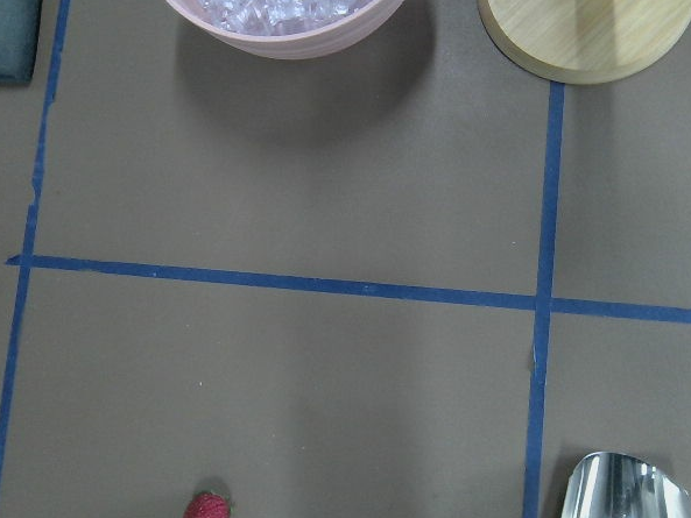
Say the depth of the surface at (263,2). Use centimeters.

~38.9 cm

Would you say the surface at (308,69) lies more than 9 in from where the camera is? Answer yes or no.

yes

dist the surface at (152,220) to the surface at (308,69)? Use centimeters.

~16.9 cm

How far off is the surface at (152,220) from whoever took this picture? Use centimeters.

~42.0 cm

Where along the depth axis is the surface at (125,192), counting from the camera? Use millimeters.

~426 mm

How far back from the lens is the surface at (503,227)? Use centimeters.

~38.1 cm

